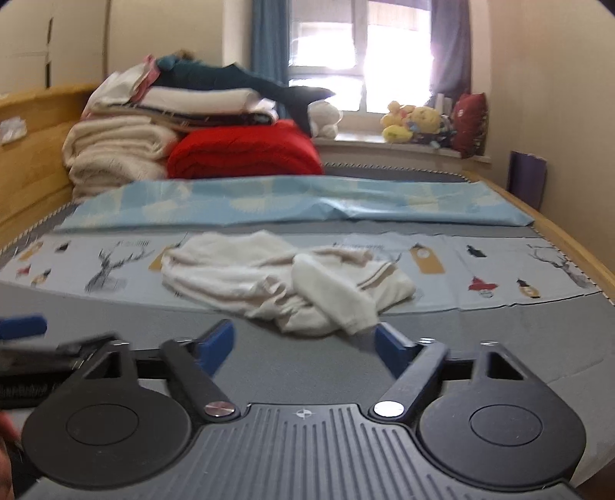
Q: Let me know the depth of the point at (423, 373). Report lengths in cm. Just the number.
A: 7.1
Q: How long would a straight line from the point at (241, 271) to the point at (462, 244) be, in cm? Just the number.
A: 57.6
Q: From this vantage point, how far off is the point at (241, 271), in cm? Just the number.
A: 51.7
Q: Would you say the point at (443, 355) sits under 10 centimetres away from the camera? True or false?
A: True.
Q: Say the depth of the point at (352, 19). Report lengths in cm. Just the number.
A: 170.5
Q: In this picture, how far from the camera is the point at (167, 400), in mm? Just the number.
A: 56
